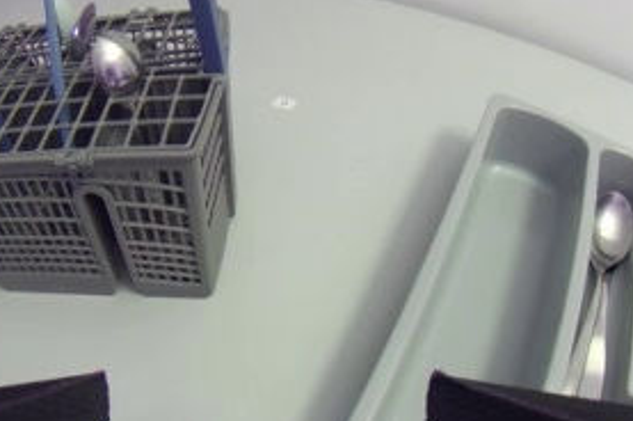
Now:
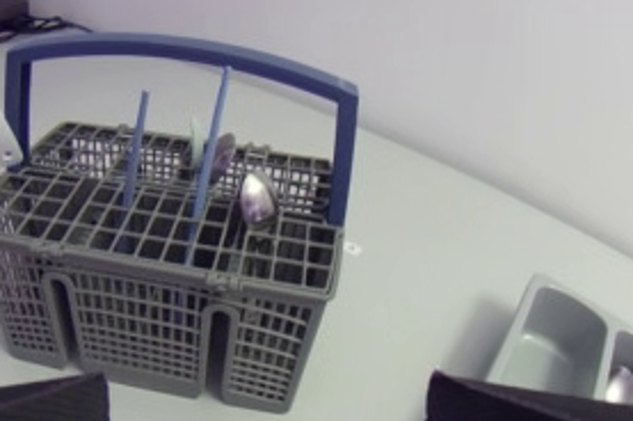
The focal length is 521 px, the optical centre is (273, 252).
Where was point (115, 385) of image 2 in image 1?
[32, 295]
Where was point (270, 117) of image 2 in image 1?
out of view
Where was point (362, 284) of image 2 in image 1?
[295, 138]
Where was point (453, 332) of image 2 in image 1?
[408, 175]
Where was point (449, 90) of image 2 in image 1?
out of view
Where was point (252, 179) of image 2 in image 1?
[108, 44]
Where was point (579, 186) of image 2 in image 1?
[540, 5]
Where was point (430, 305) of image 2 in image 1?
[377, 148]
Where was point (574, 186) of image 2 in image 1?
[535, 6]
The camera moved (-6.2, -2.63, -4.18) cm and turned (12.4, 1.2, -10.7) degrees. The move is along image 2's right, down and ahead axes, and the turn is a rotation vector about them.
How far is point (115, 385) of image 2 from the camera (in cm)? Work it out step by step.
In image 1: (32, 295)
Lens distortion: too large to triangulate
Estimated depth ~ 34.2 cm
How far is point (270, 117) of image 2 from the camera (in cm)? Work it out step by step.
In image 1: out of view, so can't triangulate
Estimated depth ~ 70.7 cm
